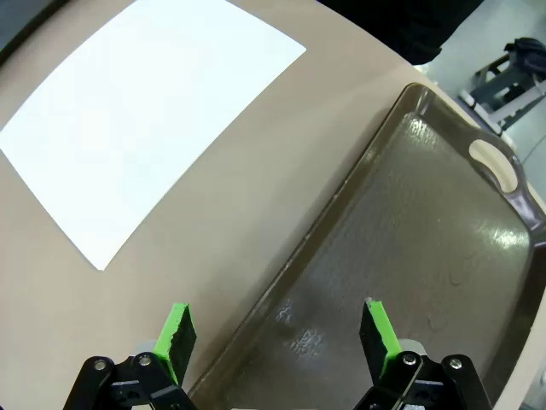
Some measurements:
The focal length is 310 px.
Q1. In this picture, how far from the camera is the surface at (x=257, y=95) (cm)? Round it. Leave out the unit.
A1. 28

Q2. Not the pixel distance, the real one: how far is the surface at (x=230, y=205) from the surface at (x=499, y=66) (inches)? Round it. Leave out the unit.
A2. 88

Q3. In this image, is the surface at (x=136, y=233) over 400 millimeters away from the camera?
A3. No.

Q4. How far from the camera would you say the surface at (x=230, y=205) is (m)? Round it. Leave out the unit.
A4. 0.26

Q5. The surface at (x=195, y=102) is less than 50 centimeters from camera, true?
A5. Yes.

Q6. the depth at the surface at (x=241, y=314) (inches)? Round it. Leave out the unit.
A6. 10

